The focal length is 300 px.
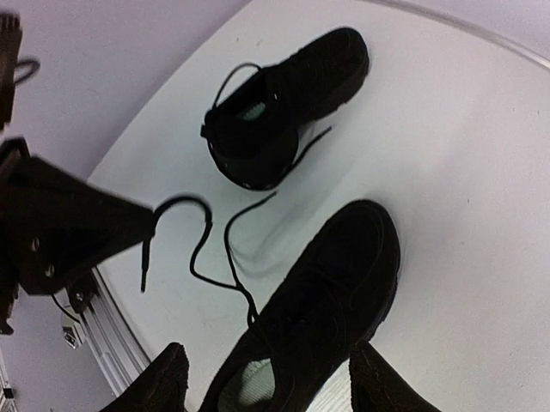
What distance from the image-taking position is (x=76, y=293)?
1.406ft

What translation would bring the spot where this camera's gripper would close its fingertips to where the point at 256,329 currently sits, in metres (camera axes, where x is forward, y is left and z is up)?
(0.146, 0.013, -0.054)

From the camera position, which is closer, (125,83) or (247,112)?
(247,112)

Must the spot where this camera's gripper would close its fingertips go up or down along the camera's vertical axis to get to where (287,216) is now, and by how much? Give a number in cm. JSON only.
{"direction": "up", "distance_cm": 3.8}

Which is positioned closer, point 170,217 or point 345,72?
point 345,72

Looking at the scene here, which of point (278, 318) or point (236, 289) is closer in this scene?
point (278, 318)

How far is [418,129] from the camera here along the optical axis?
13.22 inches

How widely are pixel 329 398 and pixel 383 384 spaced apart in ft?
0.852

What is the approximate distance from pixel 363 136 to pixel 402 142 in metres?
0.051

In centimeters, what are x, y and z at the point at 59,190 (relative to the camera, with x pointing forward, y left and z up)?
(11.8, 10.0, 0.8)

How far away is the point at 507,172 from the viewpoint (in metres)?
0.273

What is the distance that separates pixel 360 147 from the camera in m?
0.358

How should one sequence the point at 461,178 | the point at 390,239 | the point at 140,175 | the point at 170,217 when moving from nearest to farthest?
the point at 390,239, the point at 461,178, the point at 170,217, the point at 140,175

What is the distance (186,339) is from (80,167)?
47.0 centimetres

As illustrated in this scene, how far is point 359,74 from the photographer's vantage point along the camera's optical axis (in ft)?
1.226

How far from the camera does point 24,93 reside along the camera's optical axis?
15.79 inches

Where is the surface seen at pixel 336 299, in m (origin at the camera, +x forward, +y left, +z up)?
(0.235, -0.057, -0.078)

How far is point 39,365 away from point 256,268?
0.544 metres

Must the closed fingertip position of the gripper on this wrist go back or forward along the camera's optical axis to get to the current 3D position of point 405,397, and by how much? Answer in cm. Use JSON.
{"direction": "back", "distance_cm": 3.7}

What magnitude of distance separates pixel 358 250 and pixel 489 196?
182 millimetres

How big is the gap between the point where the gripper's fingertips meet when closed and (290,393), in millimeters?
151

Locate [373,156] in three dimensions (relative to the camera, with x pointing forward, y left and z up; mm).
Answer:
(347, -129, 61)

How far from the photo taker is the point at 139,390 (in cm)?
6.3

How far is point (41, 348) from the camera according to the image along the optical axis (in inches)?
17.58

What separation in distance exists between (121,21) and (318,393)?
0.695m

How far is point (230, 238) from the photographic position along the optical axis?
38.1cm

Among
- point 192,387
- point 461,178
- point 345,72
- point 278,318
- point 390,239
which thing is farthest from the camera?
point 345,72
